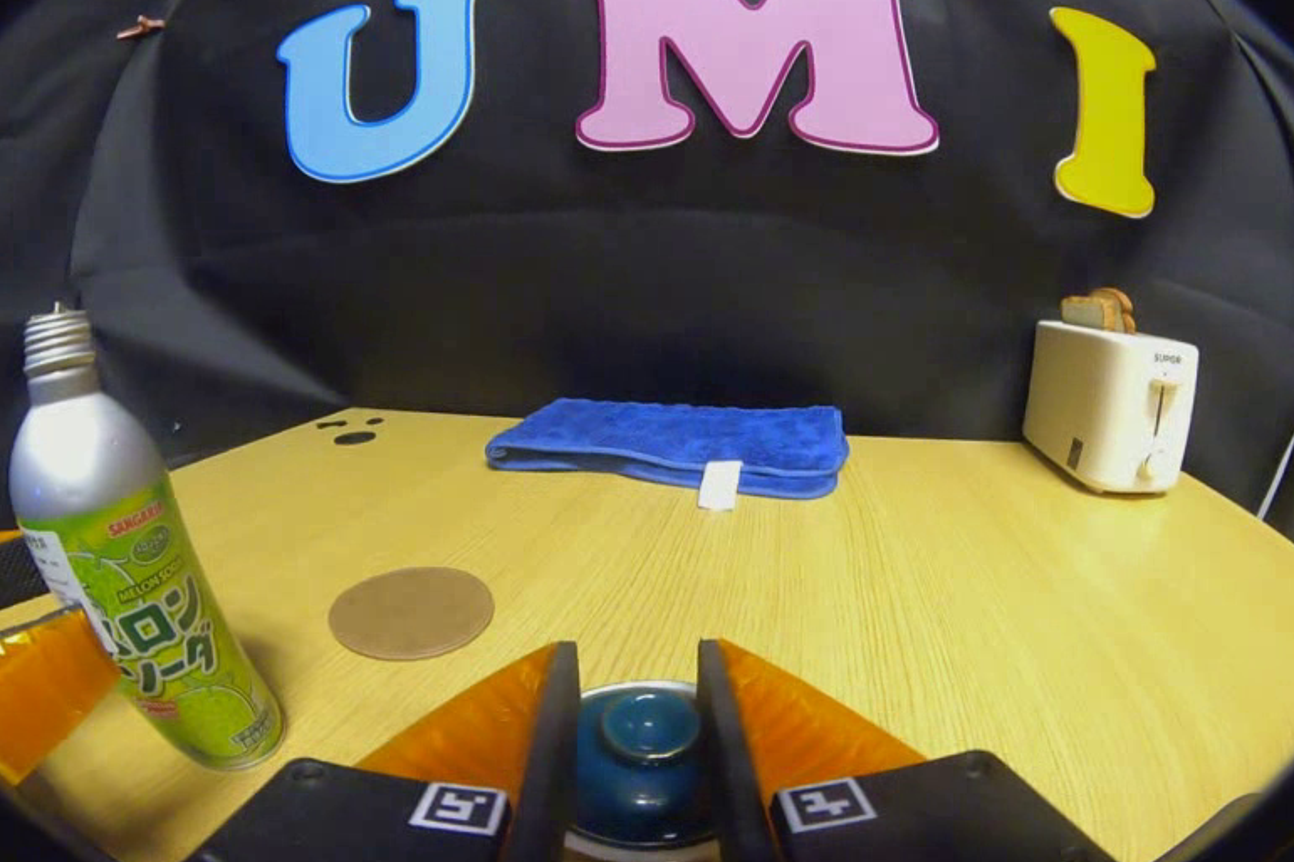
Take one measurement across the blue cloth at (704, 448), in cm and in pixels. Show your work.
Physical span ~ 37.0 cm
Endpoints: (491, 441), (846, 453)
Span in the image = sqrt((846 - 491)**2 + (453 - 441)**2) = 355 px
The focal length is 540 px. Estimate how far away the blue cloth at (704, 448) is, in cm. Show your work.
Depth = focal length * physical span / span in the image = 540 * 37.0 / 355 = 56.3 cm
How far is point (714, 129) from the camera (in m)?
0.475
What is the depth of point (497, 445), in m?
0.558
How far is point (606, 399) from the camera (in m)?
0.672
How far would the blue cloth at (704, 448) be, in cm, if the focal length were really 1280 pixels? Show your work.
Depth = focal length * physical span / span in the image = 1280 * 37.0 / 355 = 133.4 cm
